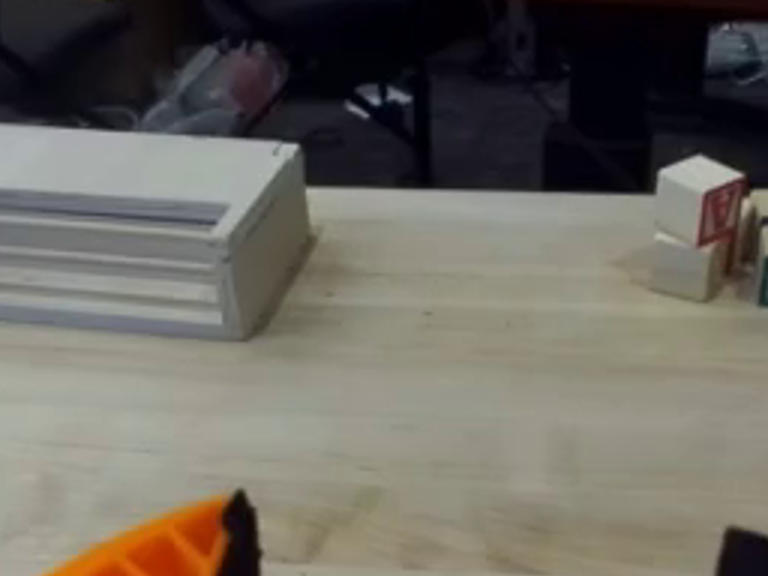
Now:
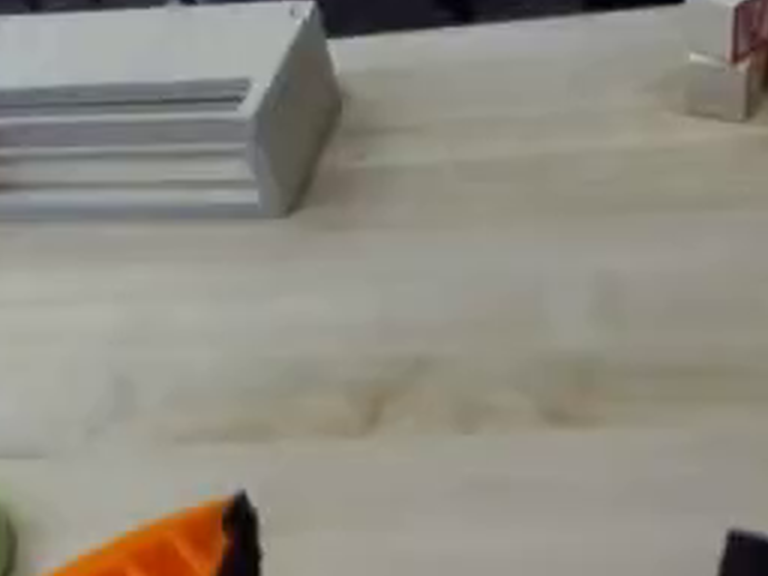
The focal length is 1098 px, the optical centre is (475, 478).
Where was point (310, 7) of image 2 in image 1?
[294, 150]
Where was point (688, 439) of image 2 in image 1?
out of view
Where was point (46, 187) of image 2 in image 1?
[0, 288]
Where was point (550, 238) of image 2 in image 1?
[510, 389]
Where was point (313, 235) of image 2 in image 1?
[272, 362]
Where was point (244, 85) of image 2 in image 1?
[220, 210]
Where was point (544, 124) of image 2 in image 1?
[511, 285]
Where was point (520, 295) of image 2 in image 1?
[477, 440]
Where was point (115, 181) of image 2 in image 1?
[73, 289]
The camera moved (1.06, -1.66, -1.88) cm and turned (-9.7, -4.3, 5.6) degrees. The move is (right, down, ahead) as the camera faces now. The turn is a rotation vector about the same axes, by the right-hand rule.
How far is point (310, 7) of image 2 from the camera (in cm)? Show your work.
Match in image 1: (294, 150)
Lens distortion: small
With the camera's turn undone = (294, 150) rotated by (9.7, 4.3, -5.6) degrees = (326, -43)
Shift in y = -43 - 7 = -50 px
Pixels from centre = -43 - 478 = -521 px
Depth = (focal length × move down - pixels from centre × move ahead) / shift = (1098 × (-1.66) - (-521) × (-1.88)) / (-50) = (-1822.68 - 979.48) / (-50) = -2802.16 / (-50) = 56.0 cm
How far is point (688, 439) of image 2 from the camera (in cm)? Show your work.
Match in image 1: out of view, so can't triangulate
Estimated depth ≈ 40.6 cm
